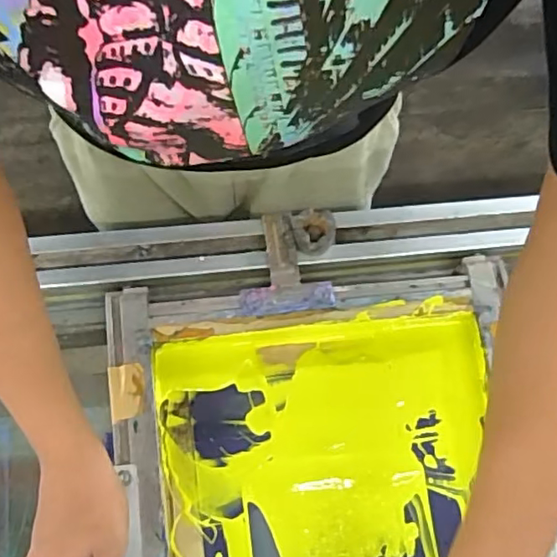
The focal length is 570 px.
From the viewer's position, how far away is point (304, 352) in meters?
0.539

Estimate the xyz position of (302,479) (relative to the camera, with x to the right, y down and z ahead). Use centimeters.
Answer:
(2.2, 18.3, 49.2)

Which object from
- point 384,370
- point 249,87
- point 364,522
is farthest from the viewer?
point 384,370

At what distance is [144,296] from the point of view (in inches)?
20.89

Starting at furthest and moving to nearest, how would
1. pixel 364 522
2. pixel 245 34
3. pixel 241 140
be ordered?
pixel 364 522, pixel 241 140, pixel 245 34

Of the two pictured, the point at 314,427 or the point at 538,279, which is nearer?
the point at 538,279

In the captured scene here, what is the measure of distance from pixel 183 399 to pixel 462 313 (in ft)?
0.900

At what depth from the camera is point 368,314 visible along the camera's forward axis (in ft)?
1.755

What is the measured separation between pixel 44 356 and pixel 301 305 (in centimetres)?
23.8

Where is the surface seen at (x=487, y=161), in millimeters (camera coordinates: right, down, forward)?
(582, -309, 1661)

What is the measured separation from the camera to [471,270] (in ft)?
1.847

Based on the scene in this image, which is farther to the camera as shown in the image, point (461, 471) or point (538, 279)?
point (461, 471)

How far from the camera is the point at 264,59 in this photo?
0.314 metres

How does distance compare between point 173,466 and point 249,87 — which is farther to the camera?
point 173,466

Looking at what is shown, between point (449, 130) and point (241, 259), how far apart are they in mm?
1309

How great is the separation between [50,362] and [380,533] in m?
0.309

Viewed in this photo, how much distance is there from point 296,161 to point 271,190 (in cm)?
5.3

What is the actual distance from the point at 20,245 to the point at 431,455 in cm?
38.0

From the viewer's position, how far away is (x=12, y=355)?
361mm

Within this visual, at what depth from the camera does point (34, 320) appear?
374mm

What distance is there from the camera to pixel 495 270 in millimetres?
562

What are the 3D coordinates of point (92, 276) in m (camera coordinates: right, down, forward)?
(-0.167, 0.003, 0.524)

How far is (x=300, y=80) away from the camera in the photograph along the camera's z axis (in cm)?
33.8
